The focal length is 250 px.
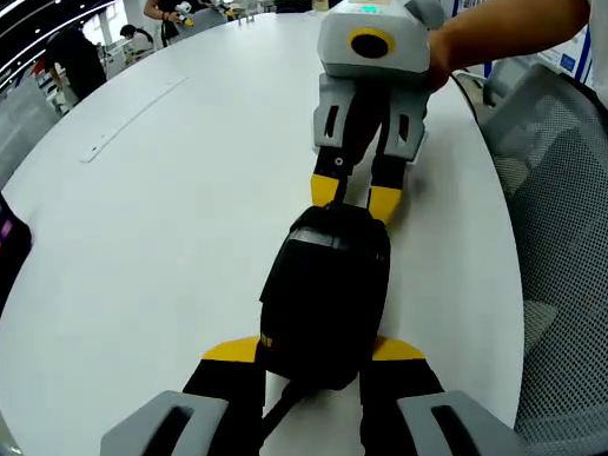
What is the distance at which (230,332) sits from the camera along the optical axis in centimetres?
15.2

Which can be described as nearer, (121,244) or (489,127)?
(121,244)

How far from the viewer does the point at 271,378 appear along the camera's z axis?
13.3 cm

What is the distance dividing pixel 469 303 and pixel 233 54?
0.717 m

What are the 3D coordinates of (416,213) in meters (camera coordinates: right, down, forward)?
(0.098, -0.012, 0.202)

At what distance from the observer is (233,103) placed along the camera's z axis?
33.8 centimetres

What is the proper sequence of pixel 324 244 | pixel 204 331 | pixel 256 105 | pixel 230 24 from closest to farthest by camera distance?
pixel 324 244
pixel 204 331
pixel 256 105
pixel 230 24

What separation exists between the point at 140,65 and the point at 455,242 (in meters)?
1.167

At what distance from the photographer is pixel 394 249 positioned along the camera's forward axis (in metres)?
0.184

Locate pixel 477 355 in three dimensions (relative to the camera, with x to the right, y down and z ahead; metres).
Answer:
(0.121, 0.092, 0.128)

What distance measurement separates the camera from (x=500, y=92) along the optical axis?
992 millimetres

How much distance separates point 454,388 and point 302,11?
190.5 centimetres

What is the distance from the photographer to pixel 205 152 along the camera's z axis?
0.266 meters

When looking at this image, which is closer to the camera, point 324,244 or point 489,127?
point 324,244

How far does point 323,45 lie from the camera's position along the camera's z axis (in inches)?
5.09

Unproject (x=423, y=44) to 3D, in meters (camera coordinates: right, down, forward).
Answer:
(0.069, -0.110, 0.106)

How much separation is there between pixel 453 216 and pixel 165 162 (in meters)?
0.319

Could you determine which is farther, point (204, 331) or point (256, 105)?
point (256, 105)

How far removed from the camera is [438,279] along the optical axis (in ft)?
0.544

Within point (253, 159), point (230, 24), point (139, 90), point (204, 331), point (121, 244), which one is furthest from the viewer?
point (230, 24)

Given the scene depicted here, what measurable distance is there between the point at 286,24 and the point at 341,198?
3.654 feet

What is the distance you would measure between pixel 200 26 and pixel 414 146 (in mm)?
1583

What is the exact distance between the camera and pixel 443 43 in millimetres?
171
